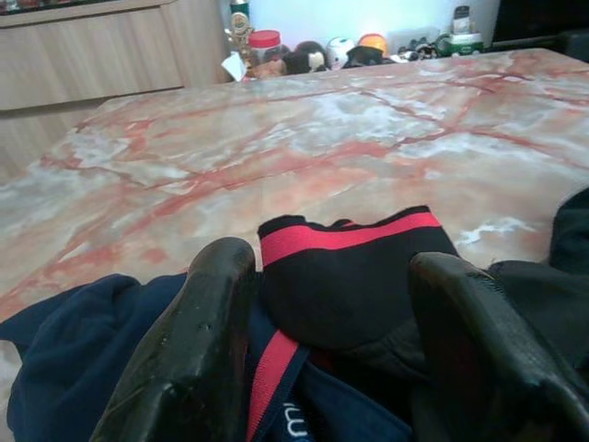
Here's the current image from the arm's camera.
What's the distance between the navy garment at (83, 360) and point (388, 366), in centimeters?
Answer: 12.6 cm
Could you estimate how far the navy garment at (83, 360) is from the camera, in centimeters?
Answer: 15.7 cm
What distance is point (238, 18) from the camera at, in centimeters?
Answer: 111.5 cm
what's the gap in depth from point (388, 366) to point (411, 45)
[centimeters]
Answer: 114.2 cm
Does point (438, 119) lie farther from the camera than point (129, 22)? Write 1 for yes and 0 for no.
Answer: 0
